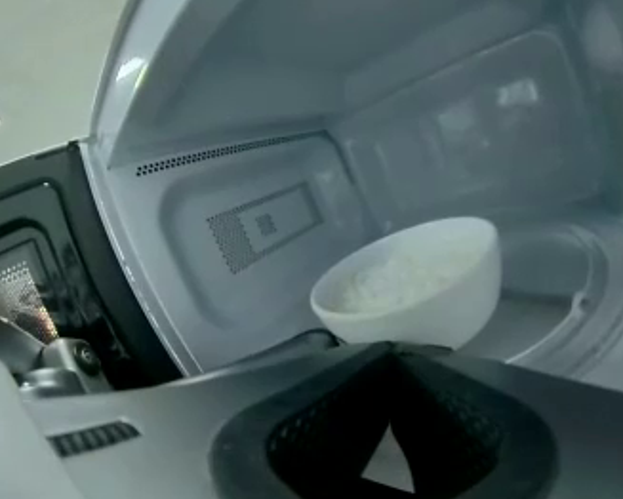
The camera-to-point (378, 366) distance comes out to 101 mm.
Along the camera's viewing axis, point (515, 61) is 180 mm out.
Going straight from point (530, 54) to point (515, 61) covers 16 mm.
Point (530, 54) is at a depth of 167 mm.
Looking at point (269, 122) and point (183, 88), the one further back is point (269, 122).
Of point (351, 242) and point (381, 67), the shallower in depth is point (381, 67).
